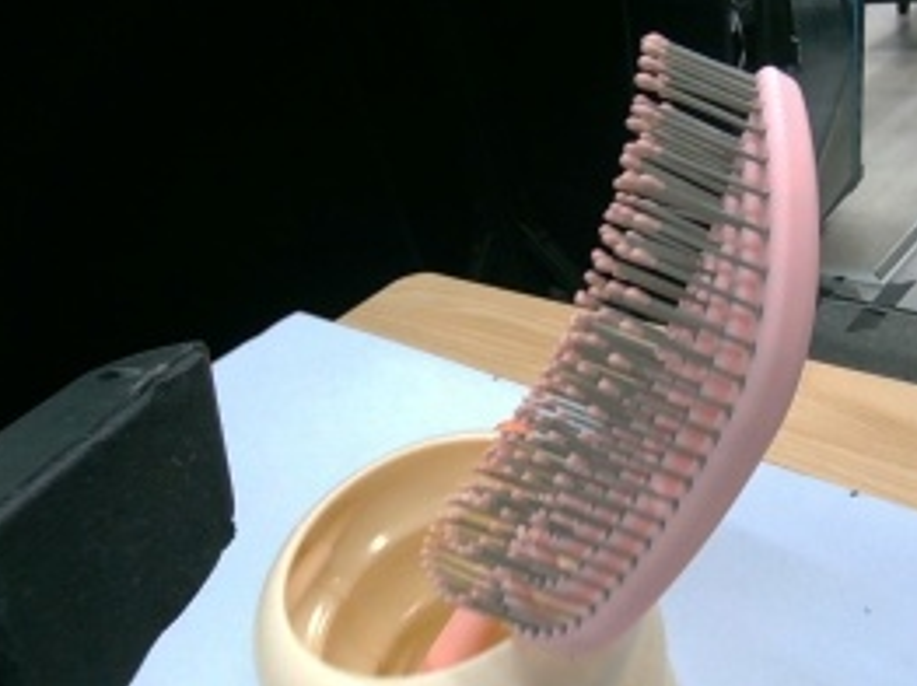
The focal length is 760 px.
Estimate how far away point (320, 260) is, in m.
1.287
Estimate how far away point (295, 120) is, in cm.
118.5
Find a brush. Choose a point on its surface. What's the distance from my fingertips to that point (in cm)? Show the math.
Where the fingertips would meet: pixel (608, 425), depth ≈ 11.2 cm
Brush: pixel (666, 365), depth ≈ 12.0 cm
Ahead = object depth − fingertip depth = 12.0 − 11.2 = 0.8 cm
Right of the fingertips ≈ 1.0 cm
Down from the fingertips ≈ -0.9 cm
Straight-line distance = √(ahead² + right² + down²) = √(0.8² + 1.0² + (-0.9)²) = 1.6 cm
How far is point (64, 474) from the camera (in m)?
0.064
